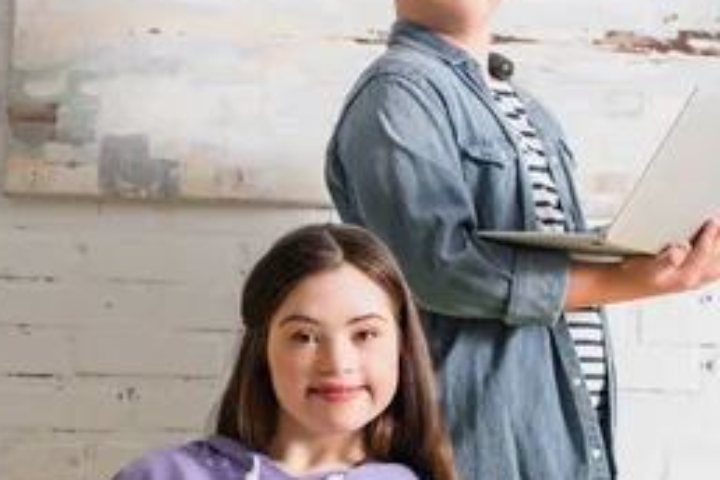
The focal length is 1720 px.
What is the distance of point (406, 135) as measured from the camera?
7.63ft

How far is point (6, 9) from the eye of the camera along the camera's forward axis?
2.86m

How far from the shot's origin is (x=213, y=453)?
6.60 ft

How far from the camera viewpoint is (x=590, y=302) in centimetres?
232

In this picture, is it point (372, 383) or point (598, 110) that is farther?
point (598, 110)

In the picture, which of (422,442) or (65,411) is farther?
(65,411)

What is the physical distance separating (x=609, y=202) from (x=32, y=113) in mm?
953

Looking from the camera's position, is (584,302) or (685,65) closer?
(584,302)

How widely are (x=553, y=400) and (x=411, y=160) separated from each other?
39 centimetres

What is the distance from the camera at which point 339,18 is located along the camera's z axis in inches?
112

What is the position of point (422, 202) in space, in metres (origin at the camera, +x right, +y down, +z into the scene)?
(0.08, -0.05, 2.30)

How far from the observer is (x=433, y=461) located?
2.02 metres

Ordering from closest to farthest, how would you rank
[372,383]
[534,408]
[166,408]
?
[372,383]
[534,408]
[166,408]

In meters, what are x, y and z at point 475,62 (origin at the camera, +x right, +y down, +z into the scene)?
(0.17, -0.25, 2.47)

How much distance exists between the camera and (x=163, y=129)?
281 cm

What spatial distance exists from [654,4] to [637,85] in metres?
0.14

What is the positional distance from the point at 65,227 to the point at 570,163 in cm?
84

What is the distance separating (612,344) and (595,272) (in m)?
0.41

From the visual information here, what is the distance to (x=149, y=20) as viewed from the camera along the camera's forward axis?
2.84 m

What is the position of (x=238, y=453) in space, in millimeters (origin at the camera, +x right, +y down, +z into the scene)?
(-141, 248, 1994)

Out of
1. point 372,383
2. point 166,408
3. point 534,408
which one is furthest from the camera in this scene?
point 166,408

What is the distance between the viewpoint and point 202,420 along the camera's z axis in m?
2.78

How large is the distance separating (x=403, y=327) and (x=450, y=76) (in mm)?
485
